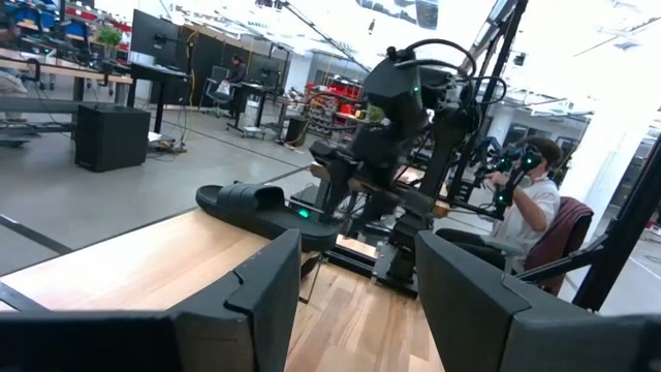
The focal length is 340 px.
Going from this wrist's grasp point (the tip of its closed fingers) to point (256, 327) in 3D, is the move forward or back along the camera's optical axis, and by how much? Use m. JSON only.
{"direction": "back", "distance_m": 0.048}

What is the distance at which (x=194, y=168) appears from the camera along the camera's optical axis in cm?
372.4

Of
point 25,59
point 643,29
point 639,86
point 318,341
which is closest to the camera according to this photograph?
point 318,341

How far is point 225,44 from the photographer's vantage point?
5101 millimetres

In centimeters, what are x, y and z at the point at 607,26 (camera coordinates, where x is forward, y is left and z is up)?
(403.1, -334.8, 197.6)

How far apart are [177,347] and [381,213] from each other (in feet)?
1.499

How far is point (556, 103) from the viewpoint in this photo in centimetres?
447.5

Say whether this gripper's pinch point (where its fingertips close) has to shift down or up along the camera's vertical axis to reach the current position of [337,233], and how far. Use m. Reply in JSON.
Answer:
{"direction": "down", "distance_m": 0.050}

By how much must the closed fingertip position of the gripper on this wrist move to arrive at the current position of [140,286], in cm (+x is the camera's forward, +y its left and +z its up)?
(22.6, 20.4, -8.0)

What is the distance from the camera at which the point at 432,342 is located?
61.8 centimetres

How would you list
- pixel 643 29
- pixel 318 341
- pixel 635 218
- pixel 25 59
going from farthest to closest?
pixel 643 29 → pixel 25 59 → pixel 635 218 → pixel 318 341

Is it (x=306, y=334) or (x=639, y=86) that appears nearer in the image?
(x=306, y=334)

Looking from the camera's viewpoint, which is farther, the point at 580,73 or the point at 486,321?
the point at 580,73

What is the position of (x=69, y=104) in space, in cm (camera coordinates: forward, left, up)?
(306.8, 243.8, 77.8)

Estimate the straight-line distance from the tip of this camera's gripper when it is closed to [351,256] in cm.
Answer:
74.2

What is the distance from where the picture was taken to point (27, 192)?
2336 mm

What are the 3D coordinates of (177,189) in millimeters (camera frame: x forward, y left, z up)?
(3094, 1443, -7)

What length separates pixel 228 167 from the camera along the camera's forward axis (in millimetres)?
4069

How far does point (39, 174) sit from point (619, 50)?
6293 millimetres

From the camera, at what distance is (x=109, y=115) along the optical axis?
297.7 centimetres

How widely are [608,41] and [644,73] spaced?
821mm

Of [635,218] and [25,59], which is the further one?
[25,59]

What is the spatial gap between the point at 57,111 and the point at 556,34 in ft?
18.644

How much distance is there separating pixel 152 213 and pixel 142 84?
221.0 cm

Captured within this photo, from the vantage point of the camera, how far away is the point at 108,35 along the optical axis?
3.336 m

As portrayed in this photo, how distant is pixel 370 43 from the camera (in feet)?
16.211

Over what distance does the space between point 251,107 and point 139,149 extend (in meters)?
2.504
